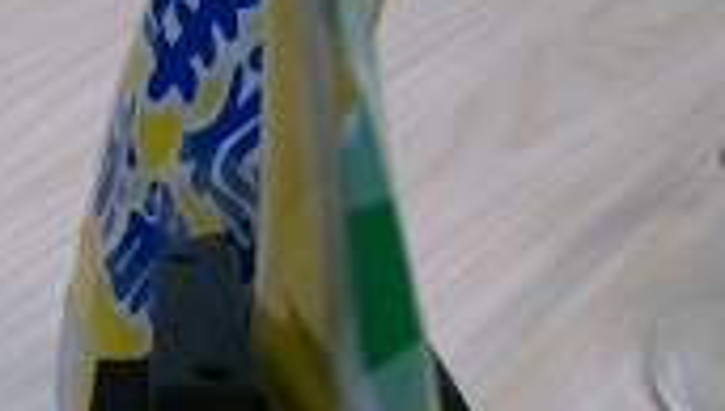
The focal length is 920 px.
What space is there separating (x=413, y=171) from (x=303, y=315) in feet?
0.78

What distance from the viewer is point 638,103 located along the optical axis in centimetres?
36.5

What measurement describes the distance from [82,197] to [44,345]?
0.06 metres

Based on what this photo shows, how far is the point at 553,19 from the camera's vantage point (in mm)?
395

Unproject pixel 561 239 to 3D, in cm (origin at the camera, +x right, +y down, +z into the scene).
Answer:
(6.1, 1.2, 30.8)

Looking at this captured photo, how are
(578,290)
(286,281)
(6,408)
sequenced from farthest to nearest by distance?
(578,290) → (6,408) → (286,281)

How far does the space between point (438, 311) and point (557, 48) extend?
14.6 centimetres

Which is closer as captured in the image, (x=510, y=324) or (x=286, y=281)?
(x=286, y=281)

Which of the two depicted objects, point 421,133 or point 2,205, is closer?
point 2,205

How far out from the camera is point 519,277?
0.961 feet

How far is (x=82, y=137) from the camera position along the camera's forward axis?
0.30 m

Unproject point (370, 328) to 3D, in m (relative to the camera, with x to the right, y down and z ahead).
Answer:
(0.000, 0.010, 0.072)

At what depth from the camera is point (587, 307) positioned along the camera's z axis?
29.0 cm

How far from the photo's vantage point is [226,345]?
8.8 centimetres

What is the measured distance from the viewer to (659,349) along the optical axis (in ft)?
0.90

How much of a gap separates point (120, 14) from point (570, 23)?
177 mm

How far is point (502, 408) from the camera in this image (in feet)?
0.84
